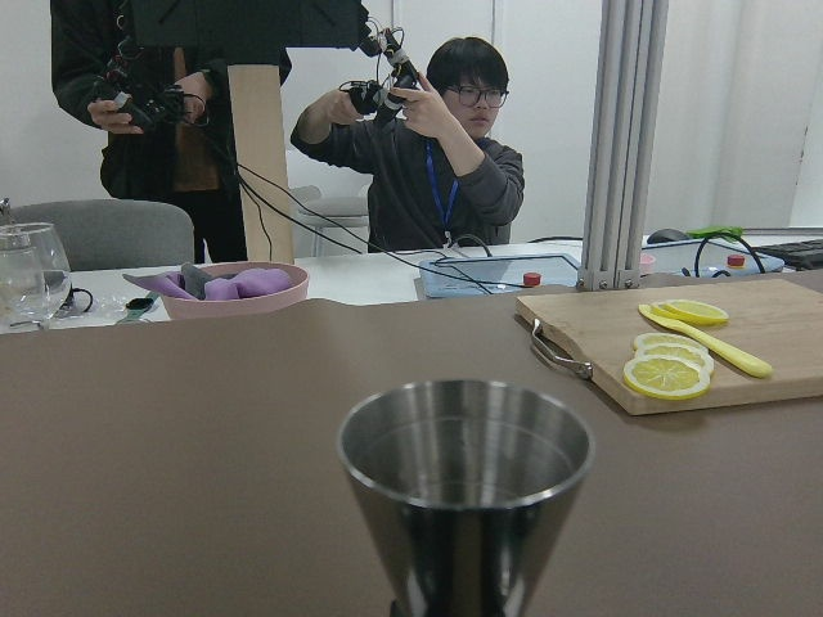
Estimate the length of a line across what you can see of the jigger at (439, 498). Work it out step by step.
Real span: about 5.3 cm
Edge pixels: (356, 498), (572, 498)
Apparent span = 572 - 356 = 216 px
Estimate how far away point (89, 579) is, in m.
0.284
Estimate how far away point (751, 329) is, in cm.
54.2
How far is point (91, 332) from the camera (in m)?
0.605
